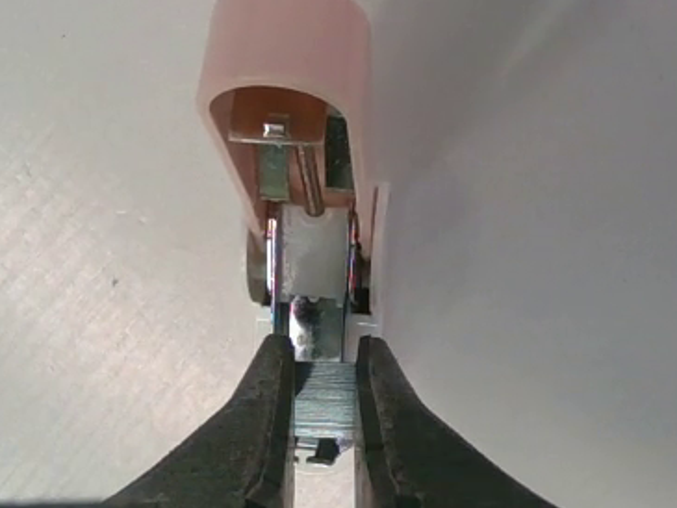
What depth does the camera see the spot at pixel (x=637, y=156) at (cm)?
The spot at pixel (x=637, y=156) sits about 16 cm away.
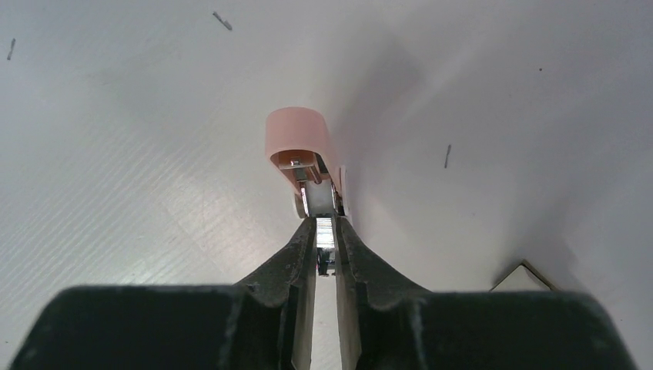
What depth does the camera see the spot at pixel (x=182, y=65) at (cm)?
The spot at pixel (x=182, y=65) sits about 18 cm away.
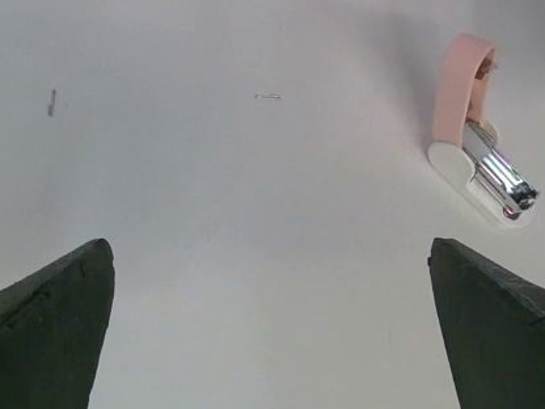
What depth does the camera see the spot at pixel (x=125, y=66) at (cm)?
The spot at pixel (x=125, y=66) sits about 26 cm away.
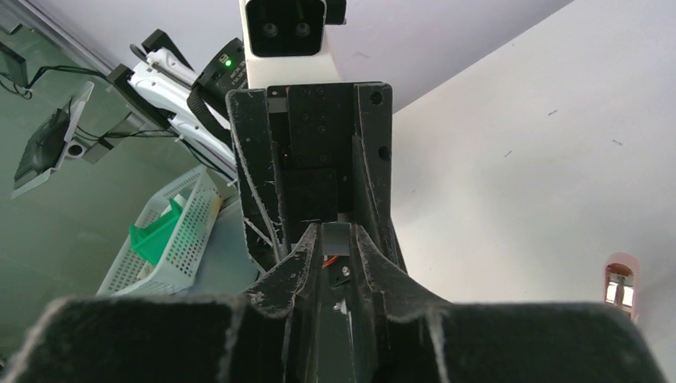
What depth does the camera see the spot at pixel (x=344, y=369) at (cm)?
The spot at pixel (x=344, y=369) sits about 43 cm away.
